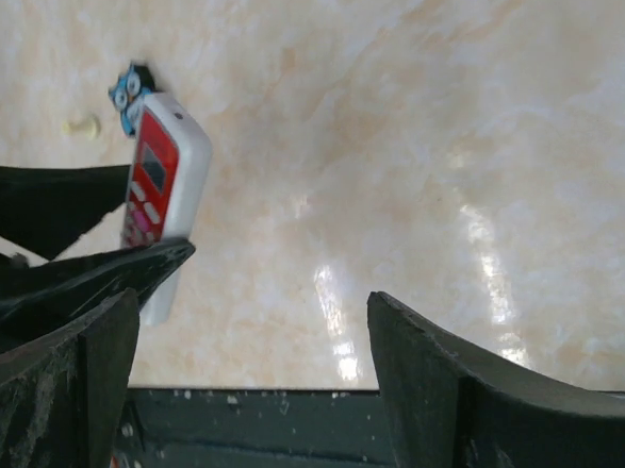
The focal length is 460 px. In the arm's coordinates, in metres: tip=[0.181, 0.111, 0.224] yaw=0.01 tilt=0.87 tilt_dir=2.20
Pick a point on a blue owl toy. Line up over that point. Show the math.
Blue owl toy: pixel (133, 86)
Where the gripper would land: (429, 213)
Gap right in the picture ~ -0.275 m
Gap up in the picture ~ 0.101 m
Picture right, in the arm's axes = (cos(yaw), sin(yaw)) = (cos(0.01), sin(0.01)) = (1.000, 0.010)
Picture up, in the arm's axes = (-sin(yaw), cos(yaw)) = (-0.010, 1.000)
Move = gap right * picture right + gap up * picture up = -0.275 * (1.000, 0.010) + 0.101 * (-0.010, 1.000) = (-0.276, 0.098) m
New position = tip + move = (0.181, 0.111) + (-0.276, 0.098) = (-0.095, 0.209) m
Length of the move = sqrt((-0.276)**2 + 0.098**2) = 0.293 m
Lined up to begin with (within 0.02 m)? 0.293 >= 0.02, so no
